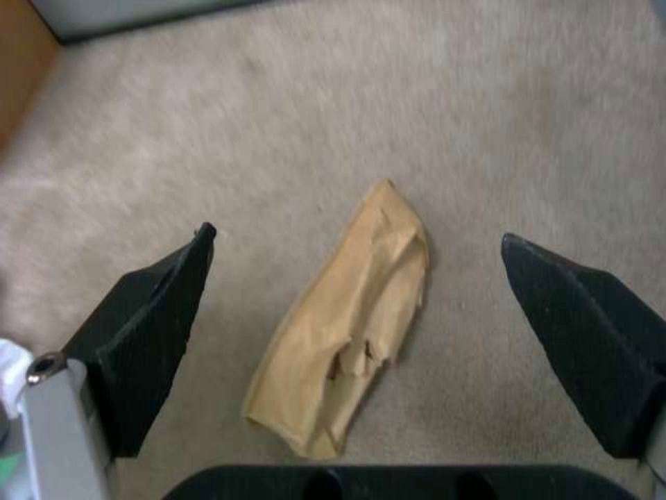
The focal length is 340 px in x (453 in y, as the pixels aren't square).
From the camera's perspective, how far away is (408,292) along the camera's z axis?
0.855ft

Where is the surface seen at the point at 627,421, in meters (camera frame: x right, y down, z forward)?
(0.063, 0.027, 0.072)

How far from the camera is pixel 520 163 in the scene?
32.6 cm

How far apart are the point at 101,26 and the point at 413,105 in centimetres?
59.1

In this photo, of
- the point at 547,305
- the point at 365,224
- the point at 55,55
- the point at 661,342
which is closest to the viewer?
the point at 661,342

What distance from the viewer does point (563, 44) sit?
377mm

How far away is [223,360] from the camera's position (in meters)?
0.307

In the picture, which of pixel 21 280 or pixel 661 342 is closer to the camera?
pixel 661 342

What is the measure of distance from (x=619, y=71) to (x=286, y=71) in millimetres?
381

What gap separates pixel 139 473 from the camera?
0.938ft

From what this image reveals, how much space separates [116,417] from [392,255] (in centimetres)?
20.7

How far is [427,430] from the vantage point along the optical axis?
25.1 cm

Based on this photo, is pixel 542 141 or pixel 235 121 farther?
pixel 235 121

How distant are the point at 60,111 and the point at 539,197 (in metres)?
0.676

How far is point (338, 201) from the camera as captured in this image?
352mm

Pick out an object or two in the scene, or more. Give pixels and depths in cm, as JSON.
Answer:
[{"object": "paper", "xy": [349, 323], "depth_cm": 24.0}]

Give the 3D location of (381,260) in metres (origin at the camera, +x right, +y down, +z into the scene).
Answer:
(0.037, 0.005, 0.256)

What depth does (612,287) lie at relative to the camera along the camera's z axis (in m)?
0.085
